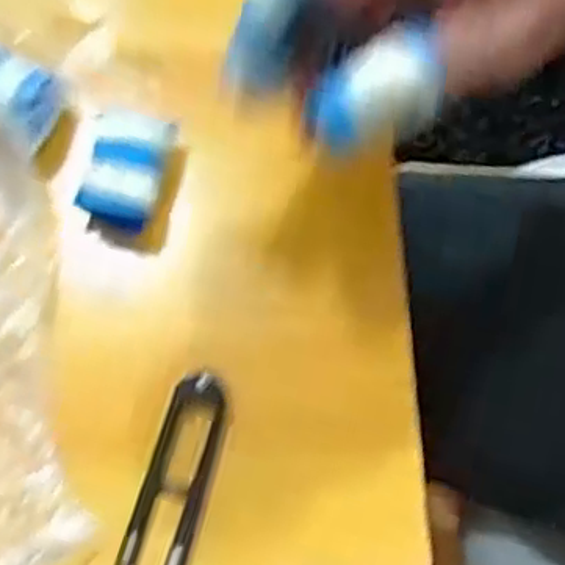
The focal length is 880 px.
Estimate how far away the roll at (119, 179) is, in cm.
31.0
